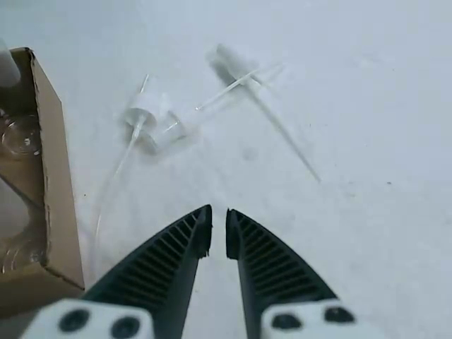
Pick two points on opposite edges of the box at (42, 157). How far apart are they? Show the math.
True span ≈ 15.7 cm
Edges: (42, 70), (42, 305)
Apparent span = 305 − 70 = 235 px
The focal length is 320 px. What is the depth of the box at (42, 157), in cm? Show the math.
Distance from the camera = focal length × true span ÷ apparent span = 320 × 15.7 ÷ 235 = 21.4 cm
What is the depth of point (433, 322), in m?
0.190
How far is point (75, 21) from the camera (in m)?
0.315
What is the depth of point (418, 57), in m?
0.308
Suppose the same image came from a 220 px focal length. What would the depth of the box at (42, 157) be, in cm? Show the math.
Distance from the camera = focal length × true span ÷ apparent span = 220 × 15.7 ÷ 235 = 14.7 cm
